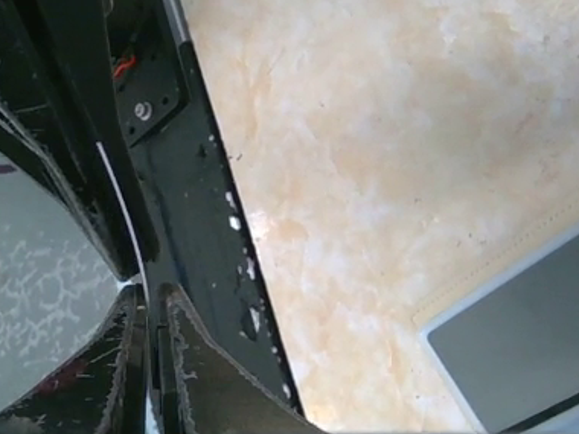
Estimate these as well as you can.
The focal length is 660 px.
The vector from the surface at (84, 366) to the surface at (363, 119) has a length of 11.7 in.
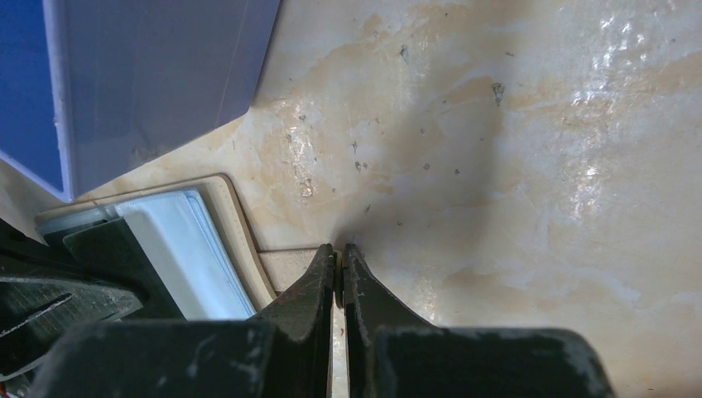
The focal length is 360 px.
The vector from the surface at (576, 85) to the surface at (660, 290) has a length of 2.8 in.
